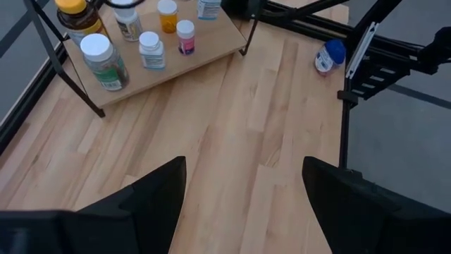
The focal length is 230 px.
Is 20 centimeters more than the distance from the fingertips to the white cap at (x=97, y=49)? Reply YES or NO. NO.
How far do you have to raise or lower the gripper, in its own frame, to point straight at the white-capped bottle at (x=151, y=44) (centimetres)? Up: 5.9 centimeters.
How much more must the gripper move forward for its fingers to be level with the white-capped bottle at (x=151, y=44) (centimetres)? Approx. 39.2 centimeters.
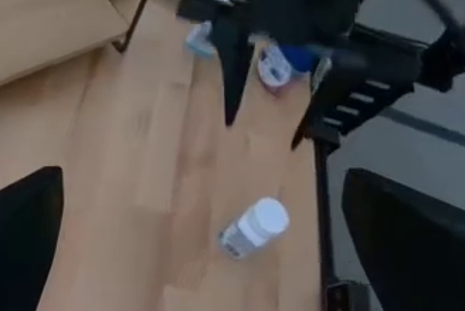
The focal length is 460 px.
Is 75 centimeters more than the distance from the fingertips to the white-capped bottle at (x=262, y=222)? Reply YES or NO. YES.
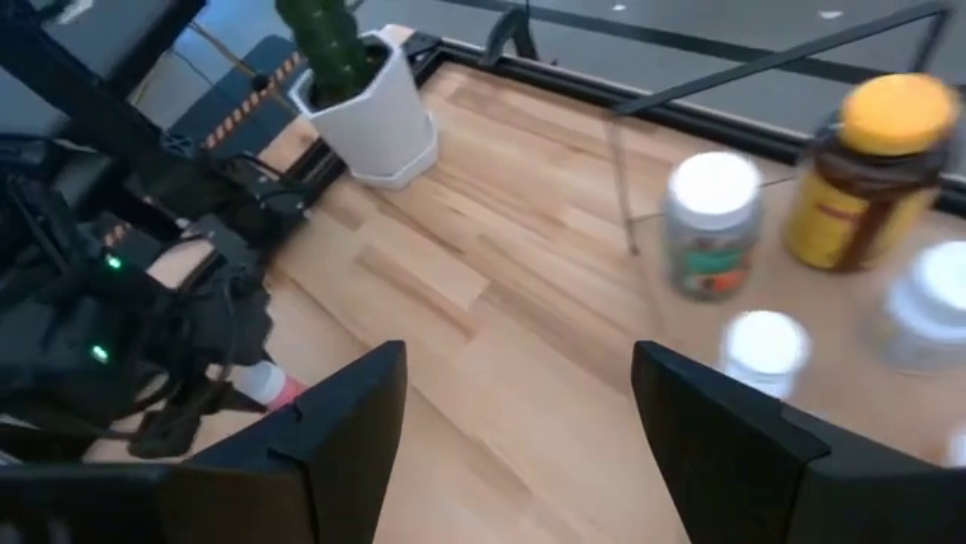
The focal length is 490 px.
Is 25 centimeters more than the distance from the fingertips to the pink bottle? Reply YES or NO. NO.
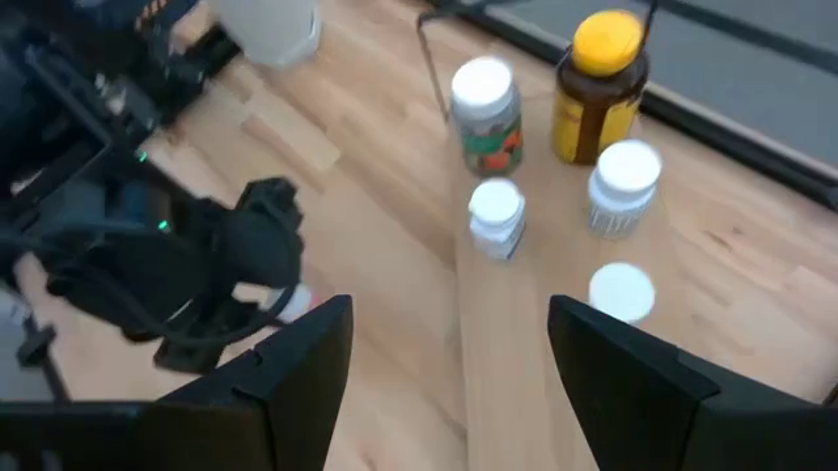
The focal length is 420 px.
Is 40 centimeters more than the distance from the fingertips to the white cap at (x=621, y=289)? Reply YES or NO. YES.
